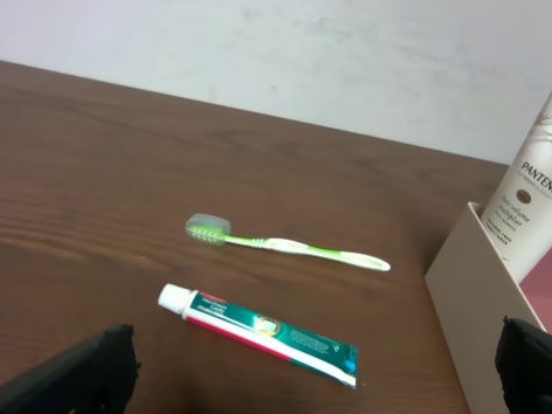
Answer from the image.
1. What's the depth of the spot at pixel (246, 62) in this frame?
Roughly 54.7cm
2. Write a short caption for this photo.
Toiletries on a brown wooden surface, seen from between two black gripper fingers.
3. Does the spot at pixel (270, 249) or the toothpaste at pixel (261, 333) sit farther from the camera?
The spot at pixel (270, 249)
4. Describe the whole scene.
A green and white toothbrush with a clear head cover and a tube of toothpaste lie on a dark brown wooden surface. At the right, a white Pantene bottle leans in a light-coloured box with a pinkish interior. Black gripper fingers show at the lower left and right edges, and a pale wall is behind.
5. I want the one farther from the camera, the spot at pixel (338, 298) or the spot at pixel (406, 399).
The spot at pixel (338, 298)
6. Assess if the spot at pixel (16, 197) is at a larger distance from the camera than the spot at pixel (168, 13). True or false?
False
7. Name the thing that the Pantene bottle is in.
A light-coloured box
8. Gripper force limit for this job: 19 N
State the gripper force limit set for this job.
19 N
